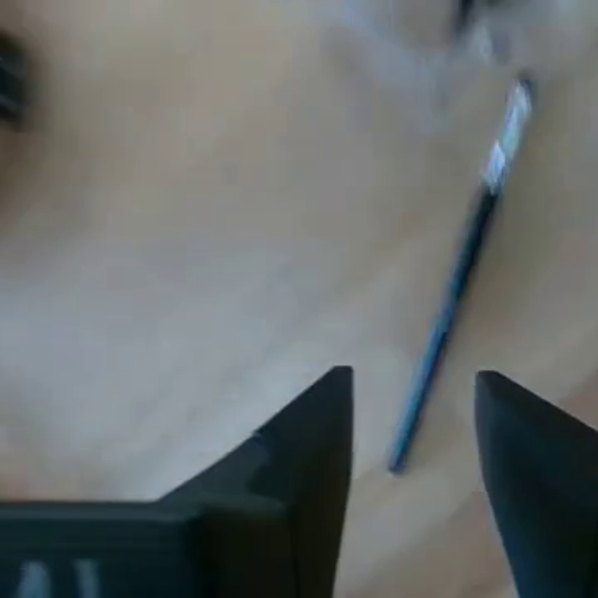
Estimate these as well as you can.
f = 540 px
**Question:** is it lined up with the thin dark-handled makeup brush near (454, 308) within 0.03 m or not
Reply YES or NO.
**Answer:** YES

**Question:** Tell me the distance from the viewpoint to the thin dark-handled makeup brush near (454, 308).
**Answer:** The thin dark-handled makeup brush near (454, 308) sits about 0.182 m away.

